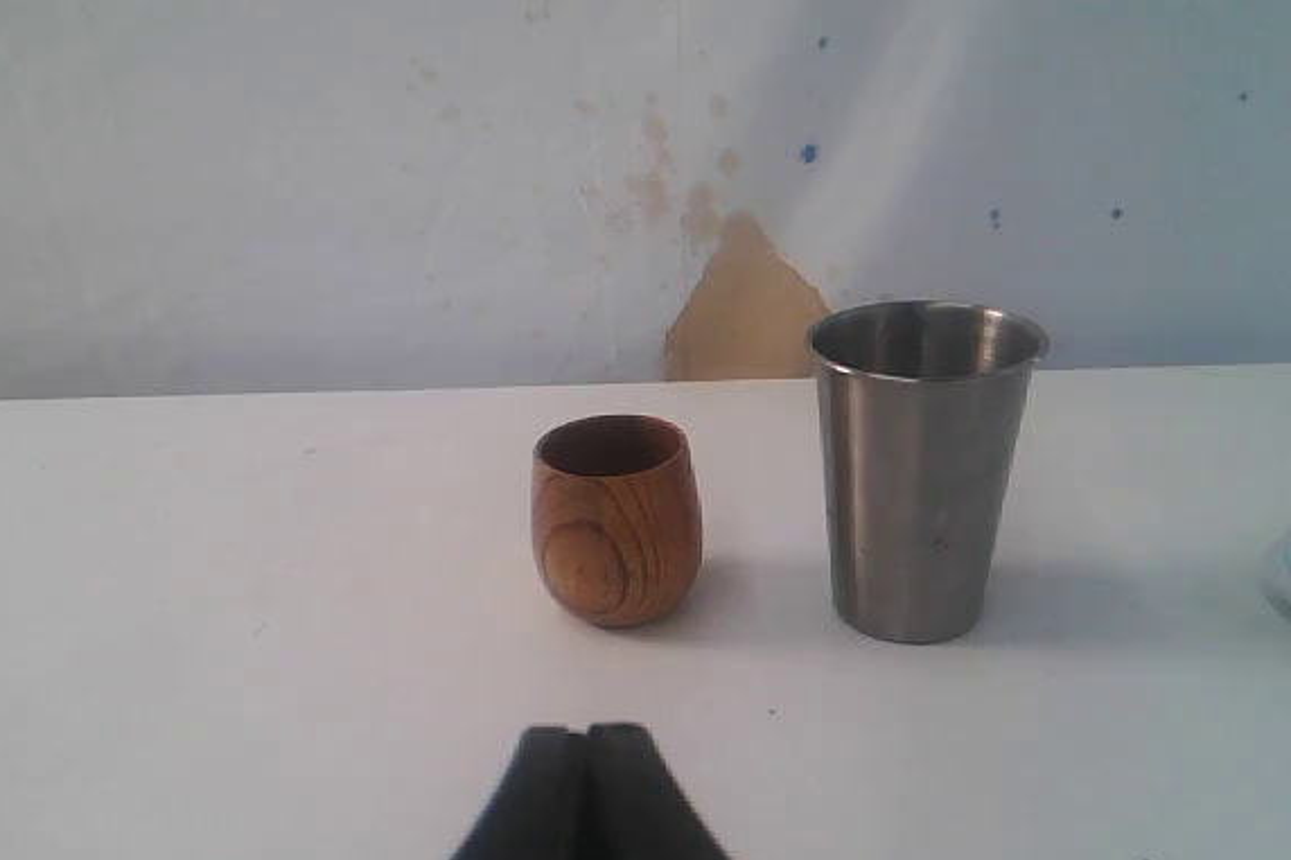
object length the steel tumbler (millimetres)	136
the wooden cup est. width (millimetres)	69
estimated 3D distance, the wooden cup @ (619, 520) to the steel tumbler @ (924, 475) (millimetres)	113
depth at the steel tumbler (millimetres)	398
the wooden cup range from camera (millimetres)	430
